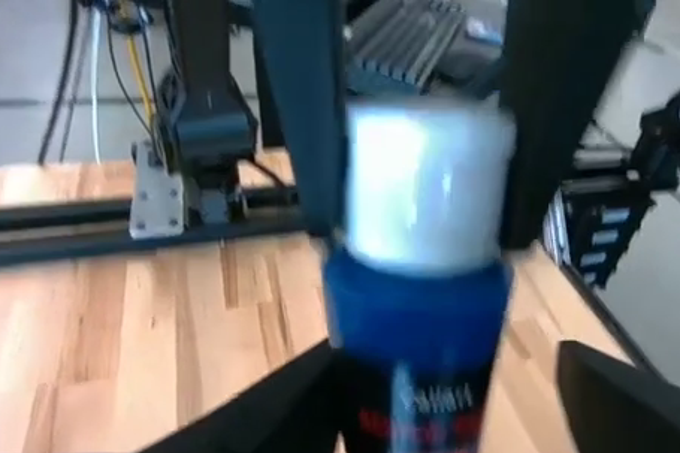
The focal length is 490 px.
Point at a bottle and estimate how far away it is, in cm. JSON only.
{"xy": [416, 277], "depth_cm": 7.1}
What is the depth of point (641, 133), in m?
0.687
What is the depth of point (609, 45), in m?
0.064
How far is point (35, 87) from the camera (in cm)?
239.8
